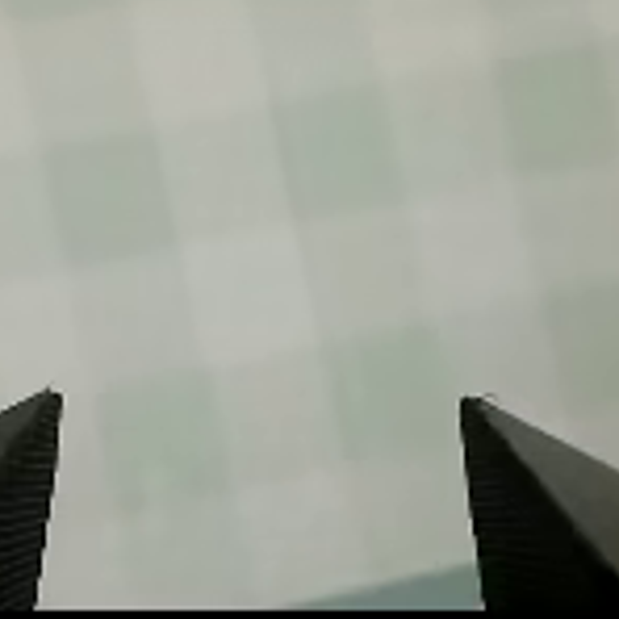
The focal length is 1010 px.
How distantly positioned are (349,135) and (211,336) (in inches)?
3.20

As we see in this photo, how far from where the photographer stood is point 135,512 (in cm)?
33.0

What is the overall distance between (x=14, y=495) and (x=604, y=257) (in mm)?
276

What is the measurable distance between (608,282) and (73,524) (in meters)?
0.197

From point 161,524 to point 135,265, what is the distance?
0.281 feet

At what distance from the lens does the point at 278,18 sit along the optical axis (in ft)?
1.089

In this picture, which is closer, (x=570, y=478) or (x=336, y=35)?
(x=570, y=478)

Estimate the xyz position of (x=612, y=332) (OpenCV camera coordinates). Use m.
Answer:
(0.103, 0.008, 0.347)

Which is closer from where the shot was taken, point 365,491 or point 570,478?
point 570,478

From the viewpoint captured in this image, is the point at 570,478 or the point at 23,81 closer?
the point at 570,478

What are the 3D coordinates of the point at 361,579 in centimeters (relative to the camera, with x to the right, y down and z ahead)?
(1.7, 9.0, 33.8)

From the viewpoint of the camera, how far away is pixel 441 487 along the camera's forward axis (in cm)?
34.1

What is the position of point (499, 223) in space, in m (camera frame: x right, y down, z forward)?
(0.064, -0.029, 0.342)

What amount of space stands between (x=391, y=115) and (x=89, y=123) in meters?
0.100

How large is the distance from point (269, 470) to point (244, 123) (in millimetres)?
116

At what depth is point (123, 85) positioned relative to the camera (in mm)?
327

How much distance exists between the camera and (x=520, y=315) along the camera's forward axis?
0.343 m

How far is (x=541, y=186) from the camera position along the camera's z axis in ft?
1.127

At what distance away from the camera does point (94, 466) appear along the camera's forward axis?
329mm

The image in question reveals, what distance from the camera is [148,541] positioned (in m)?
0.331

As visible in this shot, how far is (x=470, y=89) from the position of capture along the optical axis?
1.115 ft
